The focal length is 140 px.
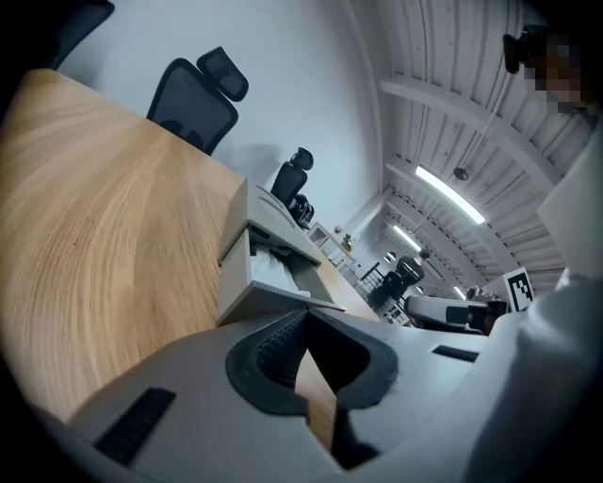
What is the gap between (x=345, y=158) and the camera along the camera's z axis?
2.03m

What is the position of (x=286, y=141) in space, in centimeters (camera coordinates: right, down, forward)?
(-17.2, -104.4, 133.8)

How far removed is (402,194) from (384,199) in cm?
57.4

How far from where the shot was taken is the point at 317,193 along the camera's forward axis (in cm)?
223.5

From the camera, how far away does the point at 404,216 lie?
11.611ft

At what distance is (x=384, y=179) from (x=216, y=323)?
13.540 ft

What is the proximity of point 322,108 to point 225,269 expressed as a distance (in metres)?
1.88

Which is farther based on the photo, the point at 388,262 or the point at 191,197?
the point at 388,262

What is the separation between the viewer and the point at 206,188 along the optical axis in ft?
0.84

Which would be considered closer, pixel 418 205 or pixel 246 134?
pixel 246 134

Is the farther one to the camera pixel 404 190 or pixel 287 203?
pixel 404 190

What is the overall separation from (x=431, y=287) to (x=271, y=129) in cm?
650.4

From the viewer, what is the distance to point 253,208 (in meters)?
0.16

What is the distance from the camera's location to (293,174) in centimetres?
126.1

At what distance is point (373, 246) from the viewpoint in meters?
4.79

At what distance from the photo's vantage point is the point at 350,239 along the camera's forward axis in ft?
9.66

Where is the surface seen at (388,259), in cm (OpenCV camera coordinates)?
(297.2, 70.7, 447.0)
